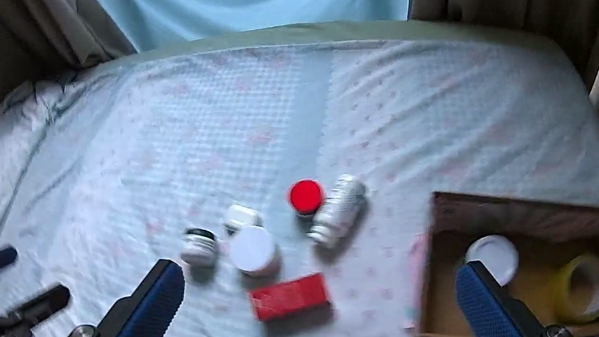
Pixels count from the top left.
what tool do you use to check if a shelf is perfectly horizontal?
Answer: a spirit level
Is the red-lidded jar at <305, 197>'s width bigger than 22 mm? True or false?
Answer: true
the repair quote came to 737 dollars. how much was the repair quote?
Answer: 737 dollars
Which is nearer to us in this shot, the red-lidded jar at <305, 197> or the cardboard box at <528, 215>?
Answer: the cardboard box
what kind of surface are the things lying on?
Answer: they're on a pale, patterned cloth that looks like a bedsheet.
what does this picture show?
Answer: a few small bottles and jars and a red box sit on a patterned cloth, with an open brown box off to the right and gripper fingers at the bottom.
